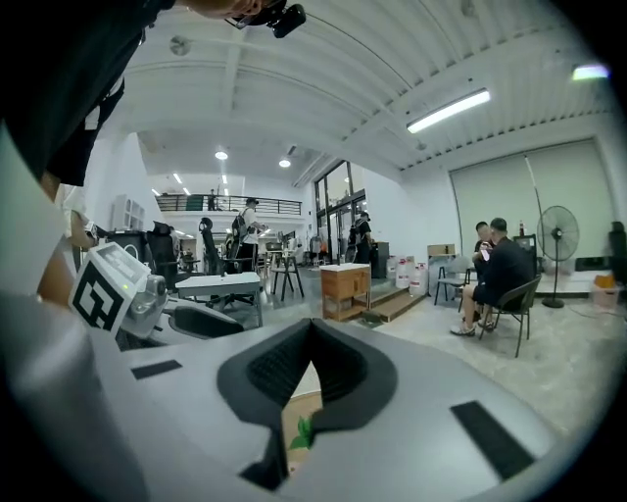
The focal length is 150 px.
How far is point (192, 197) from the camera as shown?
5781 millimetres

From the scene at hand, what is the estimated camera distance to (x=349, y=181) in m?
5.366

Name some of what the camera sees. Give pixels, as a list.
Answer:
- green plant sprig (303, 431)

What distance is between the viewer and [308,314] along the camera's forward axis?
1.861m

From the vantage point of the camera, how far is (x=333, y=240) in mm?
6301

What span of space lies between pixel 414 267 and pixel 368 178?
3035 millimetres

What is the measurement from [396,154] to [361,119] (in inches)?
50.87

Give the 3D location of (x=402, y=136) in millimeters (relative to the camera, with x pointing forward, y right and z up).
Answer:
(1977, 1520, 1901)

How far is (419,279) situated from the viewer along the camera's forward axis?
7.552ft

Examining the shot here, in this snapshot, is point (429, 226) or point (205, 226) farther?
point (429, 226)

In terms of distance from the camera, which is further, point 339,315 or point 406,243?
point 406,243

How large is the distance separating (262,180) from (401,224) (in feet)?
21.887

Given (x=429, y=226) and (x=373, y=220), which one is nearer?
(x=429, y=226)

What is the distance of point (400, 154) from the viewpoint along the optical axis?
251.6 cm

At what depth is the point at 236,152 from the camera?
16.969 ft

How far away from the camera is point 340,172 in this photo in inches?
230.83

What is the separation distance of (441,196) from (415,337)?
9.455 feet

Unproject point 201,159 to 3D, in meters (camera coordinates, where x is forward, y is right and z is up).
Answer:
(4.986, -4.915, 3.838)
